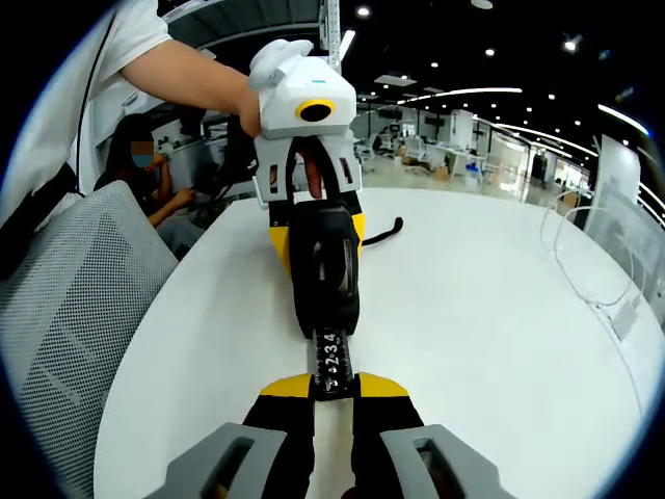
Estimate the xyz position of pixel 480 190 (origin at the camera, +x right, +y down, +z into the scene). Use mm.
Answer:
(2718, -1379, 3309)

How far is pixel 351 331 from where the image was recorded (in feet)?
0.498

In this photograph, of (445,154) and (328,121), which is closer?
(328,121)

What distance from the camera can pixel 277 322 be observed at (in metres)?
0.175

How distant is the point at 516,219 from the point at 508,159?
505.0 centimetres

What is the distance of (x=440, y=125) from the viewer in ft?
13.592

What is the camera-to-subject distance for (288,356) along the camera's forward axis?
0.487 feet

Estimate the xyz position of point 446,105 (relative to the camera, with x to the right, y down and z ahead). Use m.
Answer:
(2.666, -3.819, 3.769)

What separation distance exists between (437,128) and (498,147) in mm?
1558

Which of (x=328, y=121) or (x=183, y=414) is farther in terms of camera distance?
(x=328, y=121)

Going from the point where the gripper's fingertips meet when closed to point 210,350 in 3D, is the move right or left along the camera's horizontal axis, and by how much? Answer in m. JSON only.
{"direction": "left", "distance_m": 0.104}

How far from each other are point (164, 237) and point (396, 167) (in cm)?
442.9

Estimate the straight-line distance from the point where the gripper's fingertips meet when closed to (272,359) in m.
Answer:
0.054

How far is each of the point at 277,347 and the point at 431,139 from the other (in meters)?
5.772

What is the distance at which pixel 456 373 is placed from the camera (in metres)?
0.127

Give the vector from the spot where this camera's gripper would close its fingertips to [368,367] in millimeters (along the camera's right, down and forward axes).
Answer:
(19, 10, 14)

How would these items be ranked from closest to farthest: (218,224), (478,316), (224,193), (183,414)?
(183,414) → (478,316) → (218,224) → (224,193)

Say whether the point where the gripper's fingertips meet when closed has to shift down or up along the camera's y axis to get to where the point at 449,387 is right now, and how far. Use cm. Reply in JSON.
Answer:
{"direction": "down", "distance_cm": 2.2}

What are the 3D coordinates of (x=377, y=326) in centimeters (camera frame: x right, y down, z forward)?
(3.4, 5.0, 16.9)

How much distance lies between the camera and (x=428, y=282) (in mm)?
211

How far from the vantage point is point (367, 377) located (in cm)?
9.8

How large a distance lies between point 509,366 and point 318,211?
19.3 cm

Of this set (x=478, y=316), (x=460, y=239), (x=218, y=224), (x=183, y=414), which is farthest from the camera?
(x=218, y=224)

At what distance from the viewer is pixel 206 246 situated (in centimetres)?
29.5

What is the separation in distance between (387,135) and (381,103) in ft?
2.896

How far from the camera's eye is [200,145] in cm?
95.0

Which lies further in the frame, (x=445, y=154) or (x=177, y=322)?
(x=445, y=154)
